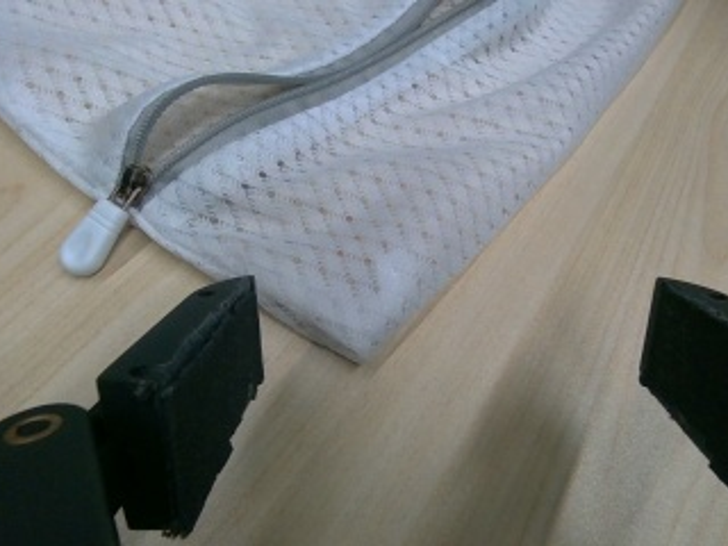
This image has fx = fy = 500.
more distant: pixel (319, 71) or pixel (315, 308): pixel (319, 71)
pixel (185, 337) vs pixel (258, 356) farther: pixel (258, 356)
pixel (604, 269) distance from viewpoint (inches): 5.2
range to pixel (235, 73) (inches): 5.9
depth to pixel (560, 287) (inches): 5.0
pixel (604, 269) → pixel (315, 308) length (inches): 3.1
